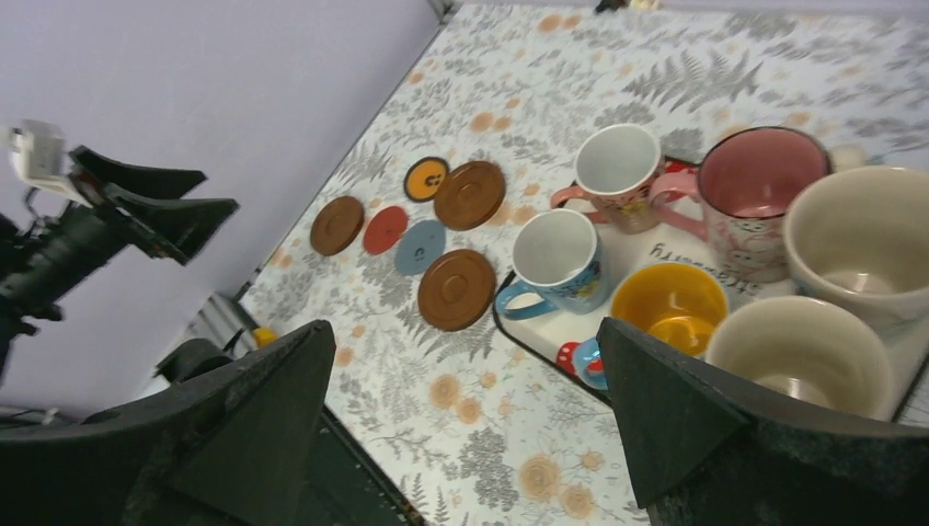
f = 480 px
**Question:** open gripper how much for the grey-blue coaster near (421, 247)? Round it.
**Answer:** approx. 9 cm

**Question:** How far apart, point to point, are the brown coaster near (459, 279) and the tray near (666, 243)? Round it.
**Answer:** approx. 25 cm

